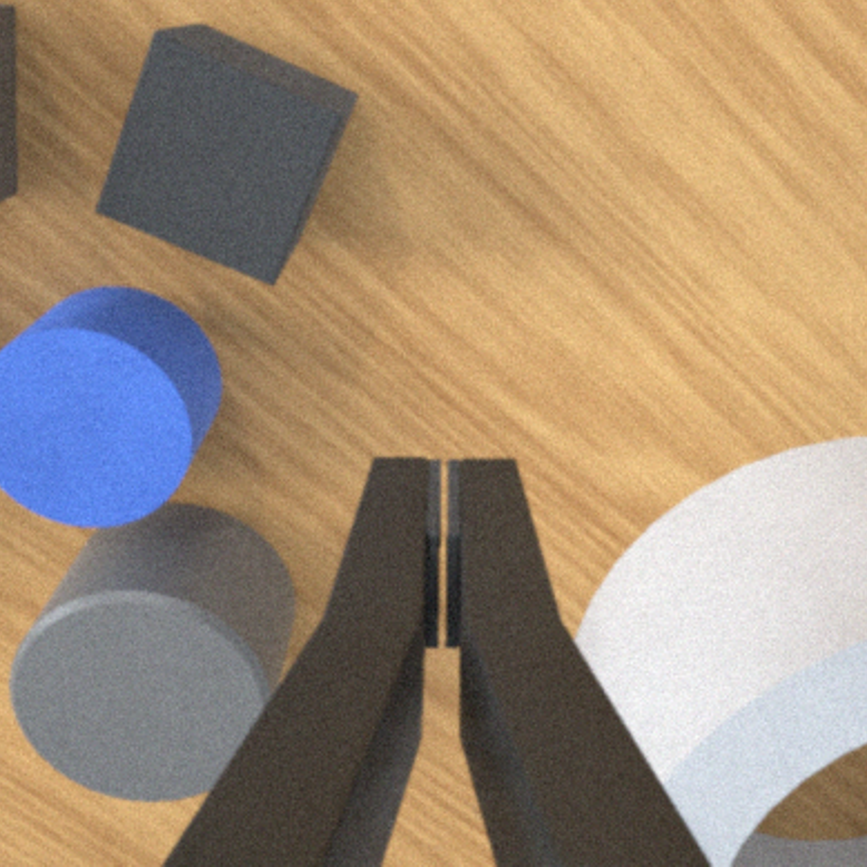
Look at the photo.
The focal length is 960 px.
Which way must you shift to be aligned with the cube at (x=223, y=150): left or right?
left
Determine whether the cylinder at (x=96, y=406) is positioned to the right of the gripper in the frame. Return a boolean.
False
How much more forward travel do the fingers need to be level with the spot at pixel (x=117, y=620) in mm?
26
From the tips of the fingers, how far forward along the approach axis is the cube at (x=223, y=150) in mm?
30
